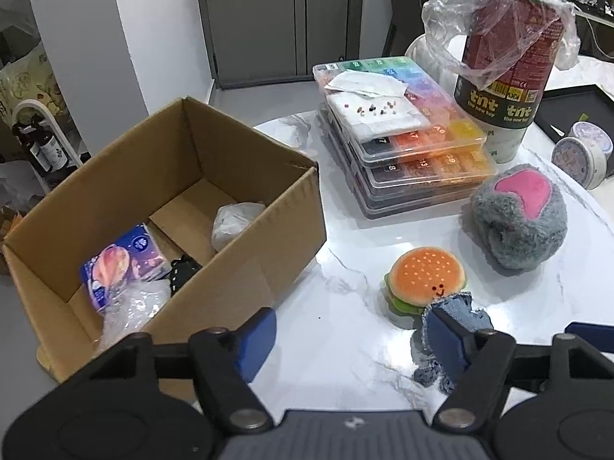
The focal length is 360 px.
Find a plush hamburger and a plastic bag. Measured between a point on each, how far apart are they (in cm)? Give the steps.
Plush hamburger: at (427, 273), depth ≈ 25.7 cm
Plastic bag: at (472, 1), depth ≈ 26.6 cm
Gap in the image plane ≈ 24.9 cm
Depth gap = 26.6 − 25.7 = 0.9 cm
Straight-line distance = √(gap in the image plane² + depth gap²) = √(24.9² + 0.9²) = 24.9 cm
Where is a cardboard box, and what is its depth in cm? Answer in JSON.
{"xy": [190, 161], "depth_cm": 31.2}
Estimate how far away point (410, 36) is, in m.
1.427
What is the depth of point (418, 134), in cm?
31.7
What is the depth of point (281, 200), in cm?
20.3
